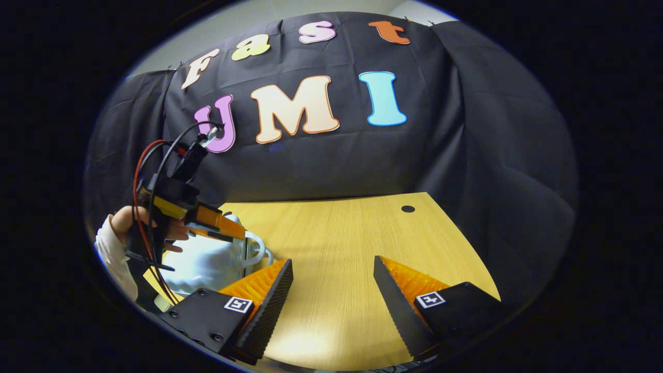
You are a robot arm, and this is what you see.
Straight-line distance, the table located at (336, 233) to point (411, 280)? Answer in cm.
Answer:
Around 45.9 centimetres
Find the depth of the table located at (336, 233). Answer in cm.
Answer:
Around 54.2 centimetres
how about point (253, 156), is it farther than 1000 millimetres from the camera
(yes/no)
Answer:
No
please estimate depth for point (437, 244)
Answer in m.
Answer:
Around 0.399 metres
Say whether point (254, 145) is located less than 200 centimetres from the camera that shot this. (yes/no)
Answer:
Yes
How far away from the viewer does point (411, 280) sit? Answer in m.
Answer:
Around 0.093 metres
